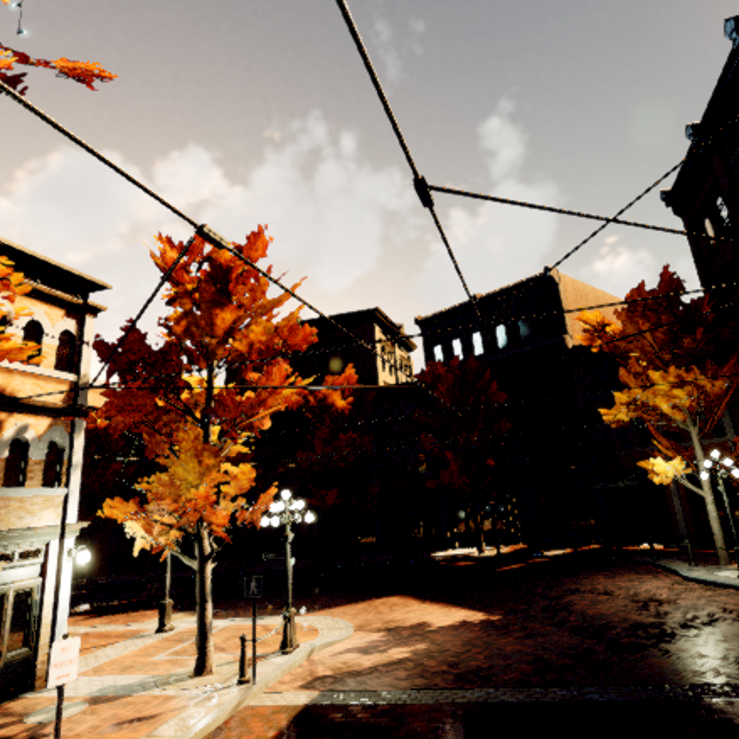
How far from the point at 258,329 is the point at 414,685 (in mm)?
8064

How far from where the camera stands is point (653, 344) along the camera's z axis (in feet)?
62.2

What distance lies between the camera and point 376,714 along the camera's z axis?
9.80 m

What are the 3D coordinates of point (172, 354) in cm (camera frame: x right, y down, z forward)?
(-459, -45, 1303)

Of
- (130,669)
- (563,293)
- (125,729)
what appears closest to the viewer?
(125,729)

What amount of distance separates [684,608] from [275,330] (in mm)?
12817

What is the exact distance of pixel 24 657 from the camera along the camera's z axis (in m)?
13.0

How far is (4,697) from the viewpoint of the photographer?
1259 cm

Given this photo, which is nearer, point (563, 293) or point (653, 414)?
point (653, 414)

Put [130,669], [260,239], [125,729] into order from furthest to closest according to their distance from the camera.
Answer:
[130,669] > [260,239] > [125,729]

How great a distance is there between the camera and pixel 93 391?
1890 inches

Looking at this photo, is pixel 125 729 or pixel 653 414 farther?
pixel 653 414

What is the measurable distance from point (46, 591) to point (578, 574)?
1694 centimetres

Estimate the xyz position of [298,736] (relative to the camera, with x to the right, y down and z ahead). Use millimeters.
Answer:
(-1077, 5731, 9325)

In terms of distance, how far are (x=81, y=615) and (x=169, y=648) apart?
10.4 metres

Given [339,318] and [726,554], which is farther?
[339,318]

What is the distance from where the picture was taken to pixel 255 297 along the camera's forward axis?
545 inches

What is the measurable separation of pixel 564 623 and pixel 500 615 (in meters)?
2.13

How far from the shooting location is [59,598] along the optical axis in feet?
44.7

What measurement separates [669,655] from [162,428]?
38.5ft

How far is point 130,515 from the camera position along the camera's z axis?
12.3 metres

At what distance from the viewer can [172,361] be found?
12391 mm

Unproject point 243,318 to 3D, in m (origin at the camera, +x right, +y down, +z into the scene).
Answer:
(-3.06, -1.32, 13.36)
